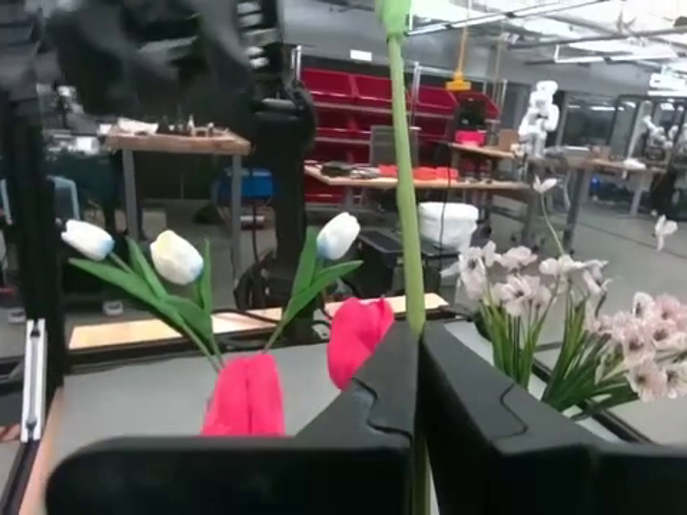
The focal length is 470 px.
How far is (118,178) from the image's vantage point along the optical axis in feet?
8.492

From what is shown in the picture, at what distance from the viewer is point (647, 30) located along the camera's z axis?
460.1 centimetres

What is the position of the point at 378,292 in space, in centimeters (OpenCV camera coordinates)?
(20.3, 19.8, 260.1)

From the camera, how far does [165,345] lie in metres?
0.768

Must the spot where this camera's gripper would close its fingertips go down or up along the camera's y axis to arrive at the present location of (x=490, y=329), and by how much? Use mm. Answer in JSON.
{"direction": "down", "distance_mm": 56}

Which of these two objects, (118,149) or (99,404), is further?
(118,149)

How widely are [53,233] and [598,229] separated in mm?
5402

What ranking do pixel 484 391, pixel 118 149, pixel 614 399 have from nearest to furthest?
pixel 484 391, pixel 614 399, pixel 118 149

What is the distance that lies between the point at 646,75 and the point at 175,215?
4.938 metres

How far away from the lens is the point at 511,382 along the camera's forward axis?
0.239 ft

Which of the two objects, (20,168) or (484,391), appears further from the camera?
(20,168)

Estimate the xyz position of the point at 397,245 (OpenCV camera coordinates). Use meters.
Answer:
(0.313, -0.068, 2.645)

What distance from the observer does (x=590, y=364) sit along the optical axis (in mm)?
383

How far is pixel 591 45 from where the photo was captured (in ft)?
15.529

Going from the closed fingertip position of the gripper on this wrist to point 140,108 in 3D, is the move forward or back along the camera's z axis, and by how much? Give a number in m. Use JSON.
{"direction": "forward", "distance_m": 0.164}

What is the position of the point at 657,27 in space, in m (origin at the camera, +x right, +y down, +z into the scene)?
(3.270, -2.392, 4.570)

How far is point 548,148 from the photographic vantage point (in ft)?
12.652

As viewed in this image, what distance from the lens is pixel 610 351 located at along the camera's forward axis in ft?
1.143

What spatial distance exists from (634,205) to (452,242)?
312.3cm

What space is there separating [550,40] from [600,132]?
111.7 cm

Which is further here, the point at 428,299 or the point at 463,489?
the point at 428,299

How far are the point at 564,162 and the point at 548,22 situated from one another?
186.0 centimetres

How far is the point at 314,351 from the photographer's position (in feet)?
2.608

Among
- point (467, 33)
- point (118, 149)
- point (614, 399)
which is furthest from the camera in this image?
point (467, 33)

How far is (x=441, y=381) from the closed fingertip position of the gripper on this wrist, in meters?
0.028

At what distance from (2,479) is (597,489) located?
66.3cm

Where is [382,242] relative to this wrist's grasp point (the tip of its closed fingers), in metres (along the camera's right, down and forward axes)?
(0.214, -0.104, 2.559)
